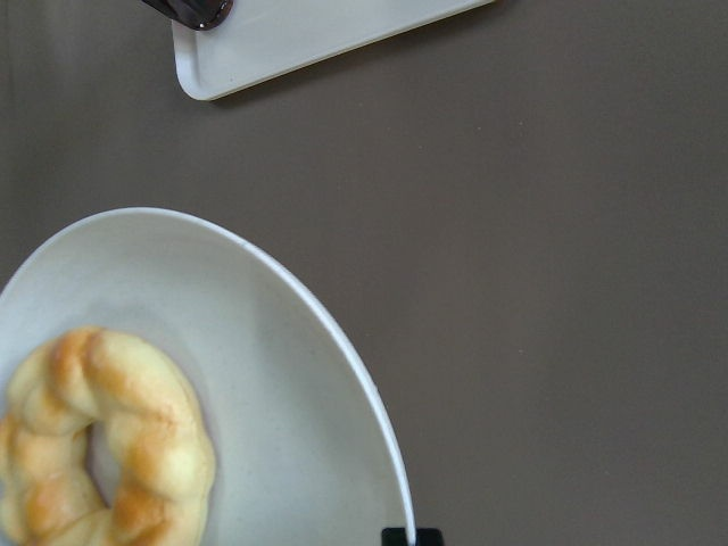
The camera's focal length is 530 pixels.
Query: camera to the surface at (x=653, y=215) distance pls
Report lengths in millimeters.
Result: 299 mm
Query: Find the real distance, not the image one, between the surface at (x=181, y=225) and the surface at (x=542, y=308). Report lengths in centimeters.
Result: 23.5 cm
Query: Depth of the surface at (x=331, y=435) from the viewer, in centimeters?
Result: 16.9 cm
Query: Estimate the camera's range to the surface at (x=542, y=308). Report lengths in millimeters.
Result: 330 mm
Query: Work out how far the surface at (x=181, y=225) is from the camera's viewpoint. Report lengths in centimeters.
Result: 17.4 cm
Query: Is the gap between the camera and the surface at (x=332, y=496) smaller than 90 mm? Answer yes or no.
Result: no
